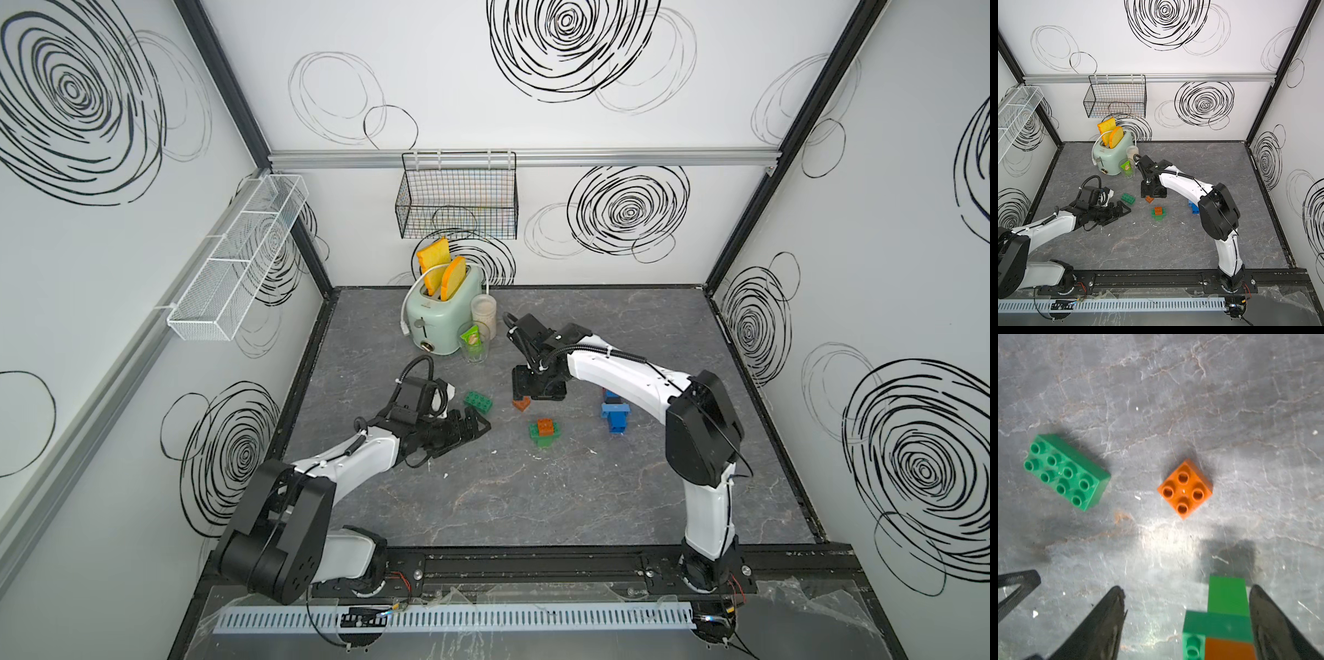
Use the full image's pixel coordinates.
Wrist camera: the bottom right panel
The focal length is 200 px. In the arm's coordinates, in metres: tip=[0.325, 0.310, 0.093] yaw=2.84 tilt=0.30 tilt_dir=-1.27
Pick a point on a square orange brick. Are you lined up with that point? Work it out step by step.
Square orange brick: pixel (1185, 488)
Going straight down, the gripper lands at: (1204, 521)
Offset right in the picture ≈ -0.013 m
Offset up in the picture ≈ 0.033 m
Picture right, in the arm's axes = (cos(yaw), sin(yaw)) = (cos(2.84), sin(2.84)) = (-0.955, 0.297)
Picture up, in the arm's axes = (-sin(yaw), cos(yaw)) = (-0.297, -0.955)
Move = offset right × picture right + offset up × picture up = -0.013 × (-0.955, 0.297) + 0.033 × (-0.297, -0.955) = (0.003, -0.035) m
New position = tip + move = (0.325, 0.310) + (0.003, -0.035) = (0.328, 0.275) m
Distance to move = √(0.003² + (-0.035)²) = 0.035 m
Lined up (within 0.02 m)? 0.035 ≥ 0.02, so no
